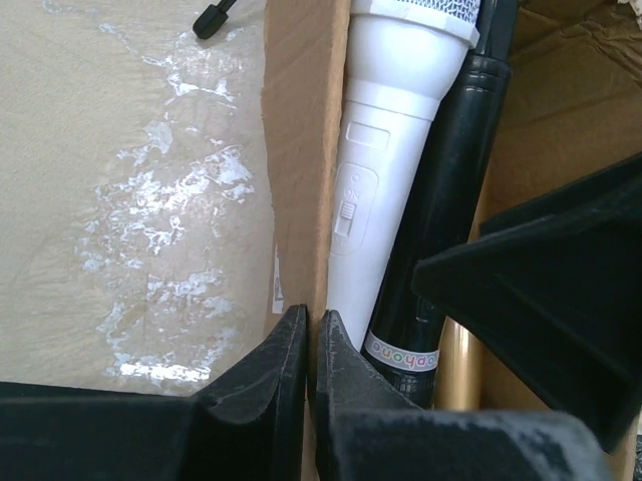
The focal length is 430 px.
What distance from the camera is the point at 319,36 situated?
140 millimetres

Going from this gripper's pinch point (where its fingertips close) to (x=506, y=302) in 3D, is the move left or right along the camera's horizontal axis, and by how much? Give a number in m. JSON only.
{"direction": "right", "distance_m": 0.061}

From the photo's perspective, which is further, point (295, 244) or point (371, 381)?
point (295, 244)

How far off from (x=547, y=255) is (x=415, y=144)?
0.067 meters

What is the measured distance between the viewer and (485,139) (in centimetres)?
18.0

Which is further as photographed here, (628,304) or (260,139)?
(260,139)

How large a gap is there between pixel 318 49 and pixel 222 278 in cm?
18.0

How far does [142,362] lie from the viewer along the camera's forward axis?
27.9 cm

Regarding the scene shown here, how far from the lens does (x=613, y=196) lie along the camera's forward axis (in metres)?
0.104

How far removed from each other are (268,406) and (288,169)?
0.350 ft

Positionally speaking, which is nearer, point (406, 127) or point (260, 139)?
point (406, 127)

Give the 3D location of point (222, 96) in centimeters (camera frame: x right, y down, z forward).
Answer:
(-6.4, -9.3, 28.2)

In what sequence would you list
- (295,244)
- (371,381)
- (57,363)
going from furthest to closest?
(57,363) > (295,244) > (371,381)

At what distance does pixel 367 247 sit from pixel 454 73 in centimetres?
7.4

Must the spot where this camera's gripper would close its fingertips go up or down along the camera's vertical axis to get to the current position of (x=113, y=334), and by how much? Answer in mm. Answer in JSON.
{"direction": "down", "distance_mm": 34}

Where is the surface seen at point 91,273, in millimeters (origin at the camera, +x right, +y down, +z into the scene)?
(-142, 20, 273)

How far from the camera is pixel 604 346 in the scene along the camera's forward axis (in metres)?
0.113

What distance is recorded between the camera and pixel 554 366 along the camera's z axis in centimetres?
12.5

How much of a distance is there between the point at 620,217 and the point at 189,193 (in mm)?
239

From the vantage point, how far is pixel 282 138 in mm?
168

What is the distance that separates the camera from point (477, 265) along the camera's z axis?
14.0 centimetres

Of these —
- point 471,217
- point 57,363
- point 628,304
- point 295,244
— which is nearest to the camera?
point 628,304

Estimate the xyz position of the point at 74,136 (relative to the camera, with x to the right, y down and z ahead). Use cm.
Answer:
(-15.1, -6.4, 27.0)

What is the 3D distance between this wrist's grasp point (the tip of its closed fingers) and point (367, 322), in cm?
5.3

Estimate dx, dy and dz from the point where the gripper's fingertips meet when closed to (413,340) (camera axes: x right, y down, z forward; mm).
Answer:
(45, 21, 50)

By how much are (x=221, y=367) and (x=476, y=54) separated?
0.768 ft

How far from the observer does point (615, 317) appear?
11.1 cm
